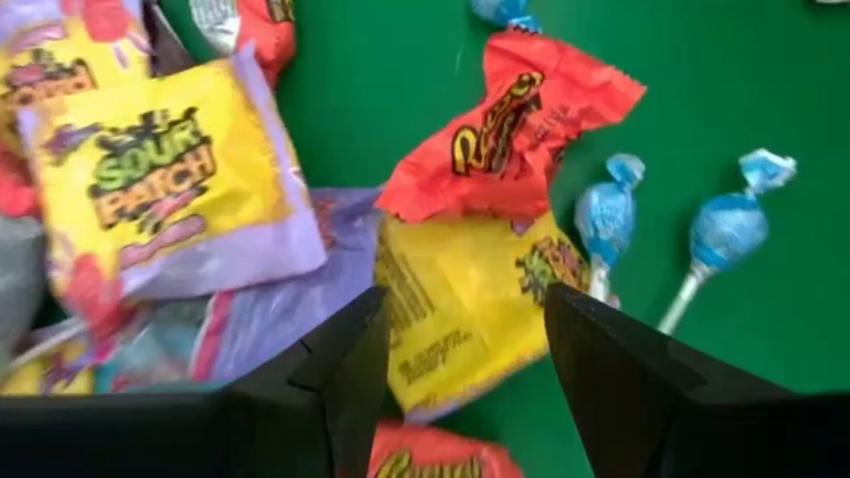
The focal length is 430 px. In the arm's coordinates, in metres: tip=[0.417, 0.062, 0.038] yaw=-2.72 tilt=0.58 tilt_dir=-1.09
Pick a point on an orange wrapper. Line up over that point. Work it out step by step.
Orange wrapper: at (511, 120)
Going straight down, the gripper lands at: (460, 316)
Gap right in the picture ≈ 0.016 m
Gap up in the picture ≈ 0.060 m
Picture right, in the arm's axes = (cos(yaw), sin(yaw)) = (cos(-2.72), sin(-2.72)) = (-0.912, -0.409)
Picture up, in the arm's axes = (-sin(yaw), cos(yaw)) = (0.409, -0.912)
Move = gap right × picture right + gap up × picture up = 0.016 × (-0.912, -0.409) + 0.060 × (0.409, -0.912) = (0.010, -0.061) m
New position = tip + move = (0.417, 0.062) + (0.010, -0.061) = (0.427, 0.001) m
Distance to move = √(0.010² + (-0.061)²) = 0.062 m
Lined up already (within 0.02 m)? 0.062 ≥ 0.02, so no
